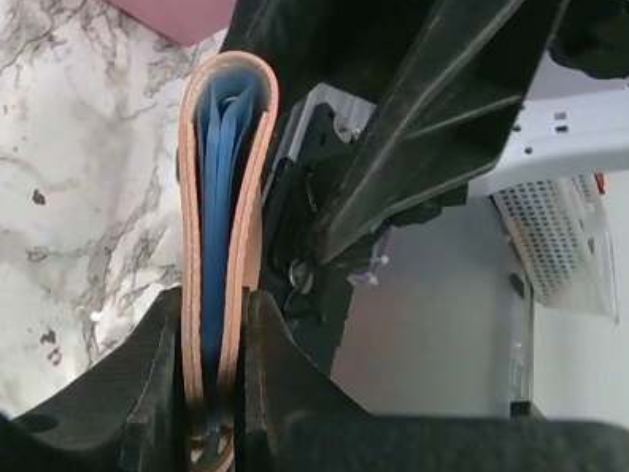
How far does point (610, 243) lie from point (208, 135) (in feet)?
3.656

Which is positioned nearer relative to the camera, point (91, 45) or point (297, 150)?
point (91, 45)

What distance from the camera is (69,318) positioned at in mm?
344

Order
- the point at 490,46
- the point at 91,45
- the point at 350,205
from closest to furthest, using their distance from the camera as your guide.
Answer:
the point at 350,205
the point at 490,46
the point at 91,45

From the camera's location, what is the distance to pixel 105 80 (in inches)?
15.69

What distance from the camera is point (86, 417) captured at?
72mm

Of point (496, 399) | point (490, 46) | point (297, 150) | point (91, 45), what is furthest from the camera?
point (496, 399)

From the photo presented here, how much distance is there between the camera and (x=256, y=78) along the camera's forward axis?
13.3cm

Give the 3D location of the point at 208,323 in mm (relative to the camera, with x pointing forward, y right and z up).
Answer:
(116, -20, -16)

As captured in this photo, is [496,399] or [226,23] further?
[496,399]

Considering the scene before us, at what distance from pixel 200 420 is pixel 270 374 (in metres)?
0.024

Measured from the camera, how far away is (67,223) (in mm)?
354

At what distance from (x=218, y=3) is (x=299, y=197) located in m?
0.184

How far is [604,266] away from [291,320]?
0.710 metres

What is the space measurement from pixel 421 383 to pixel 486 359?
19.4 cm

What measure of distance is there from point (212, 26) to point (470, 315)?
0.532 metres

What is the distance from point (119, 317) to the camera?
373mm

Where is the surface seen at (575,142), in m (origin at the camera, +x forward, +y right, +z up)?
(0.451, 0.180, 0.065)

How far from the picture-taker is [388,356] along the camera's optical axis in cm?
62.8

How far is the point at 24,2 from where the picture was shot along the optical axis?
0.357 m

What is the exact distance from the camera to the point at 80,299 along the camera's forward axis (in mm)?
352

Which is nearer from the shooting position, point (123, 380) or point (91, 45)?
point (123, 380)

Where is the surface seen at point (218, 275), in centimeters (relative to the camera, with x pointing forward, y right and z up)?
(11.8, -1.8, -0.8)
